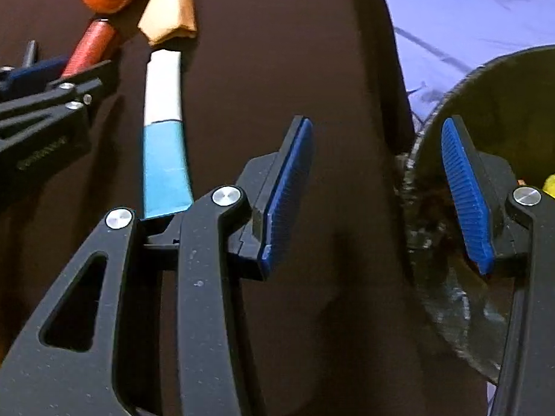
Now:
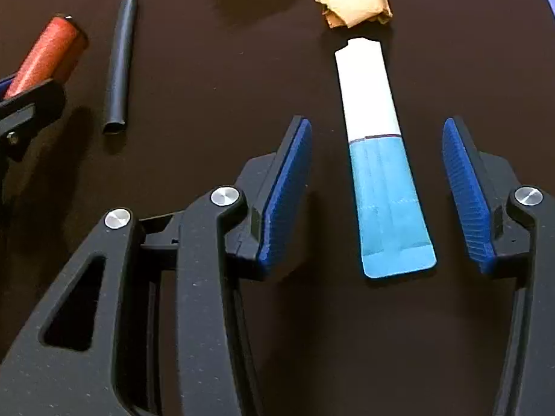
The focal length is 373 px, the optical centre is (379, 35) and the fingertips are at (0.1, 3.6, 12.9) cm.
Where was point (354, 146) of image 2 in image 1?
[150, 133]
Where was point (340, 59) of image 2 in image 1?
[149, 70]
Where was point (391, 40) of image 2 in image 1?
[195, 49]
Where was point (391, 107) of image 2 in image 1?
[178, 100]
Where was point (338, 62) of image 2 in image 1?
[148, 72]
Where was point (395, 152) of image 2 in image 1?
[168, 133]
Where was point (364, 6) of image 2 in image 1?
[167, 25]
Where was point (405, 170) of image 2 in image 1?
[178, 146]
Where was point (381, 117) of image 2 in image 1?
[168, 109]
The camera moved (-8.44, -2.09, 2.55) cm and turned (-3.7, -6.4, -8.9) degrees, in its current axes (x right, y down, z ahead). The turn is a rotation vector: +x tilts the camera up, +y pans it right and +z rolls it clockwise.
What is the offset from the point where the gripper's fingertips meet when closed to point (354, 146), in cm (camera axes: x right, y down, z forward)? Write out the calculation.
Same point in image 1: (150, 133)
Lens distortion: too large to triangulate
Depth by eye ~ 13.2 cm
Right of the camera = (x - centre x) * depth / focal length = (354 - 379) * 13.2 / 373 = -0.9 cm
Down from the camera = (y - centre y) * depth / focal length = (146 - 35) * 13.2 / 373 = 3.9 cm
Offset = (right, down, depth) - fingertips = (-0.9, 3.9, 13.2) - (0.1, 3.6, 12.9) = (-1.0, 0.3, 0.3) cm
Between the fingers? yes
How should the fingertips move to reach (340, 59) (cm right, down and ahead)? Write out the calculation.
Same point in image 1: (149, 70)
Lens distortion: too large to triangulate
Depth by eye ~ 15.8 cm
Right of the camera = (x - centre x) * depth / focal length = (340 - 379) * 15.8 / 373 = -1.7 cm
Down from the camera = (y - centre y) * depth / focal length = (59 - 35) * 15.8 / 373 = 1.0 cm
Offset = (right, down, depth) - fingertips = (-1.7, 1.0, 15.8) - (0.1, 3.6, 12.9) = (-1.8, -2.6, 2.9) cm
Between the fingers? no
